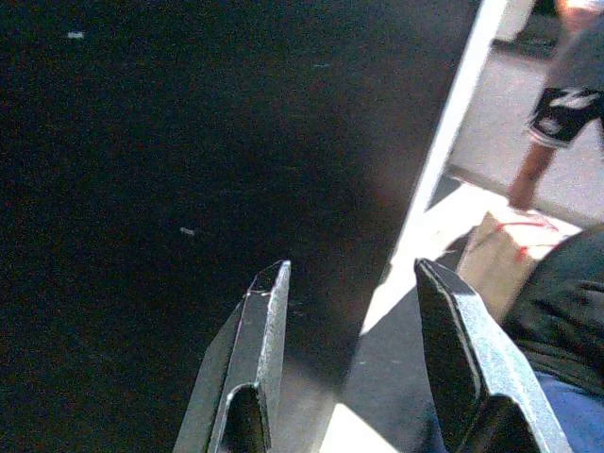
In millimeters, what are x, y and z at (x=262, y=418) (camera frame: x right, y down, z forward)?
(-8, 36, 71)

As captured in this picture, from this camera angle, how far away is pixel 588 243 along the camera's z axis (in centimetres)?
45.3

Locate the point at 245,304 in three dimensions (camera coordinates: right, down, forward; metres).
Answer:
(-0.013, 0.018, 0.086)

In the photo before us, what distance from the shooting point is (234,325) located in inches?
3.24

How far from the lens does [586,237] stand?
460 millimetres

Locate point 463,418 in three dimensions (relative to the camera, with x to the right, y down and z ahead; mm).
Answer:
(29, 35, 70)

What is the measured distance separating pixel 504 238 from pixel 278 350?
104.0cm

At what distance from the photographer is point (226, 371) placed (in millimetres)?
71

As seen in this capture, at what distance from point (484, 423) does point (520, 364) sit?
0.013 metres

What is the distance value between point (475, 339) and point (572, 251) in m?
0.485

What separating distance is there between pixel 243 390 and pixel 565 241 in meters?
0.529

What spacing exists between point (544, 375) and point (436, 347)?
233 mm

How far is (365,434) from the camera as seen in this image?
85.1 centimetres

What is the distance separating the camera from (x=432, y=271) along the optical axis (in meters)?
0.097

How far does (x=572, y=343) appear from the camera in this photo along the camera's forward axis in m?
0.284

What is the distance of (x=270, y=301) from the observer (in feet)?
0.289

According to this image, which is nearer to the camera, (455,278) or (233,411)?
(233,411)

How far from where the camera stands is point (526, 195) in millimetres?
1240

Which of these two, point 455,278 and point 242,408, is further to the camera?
point 455,278
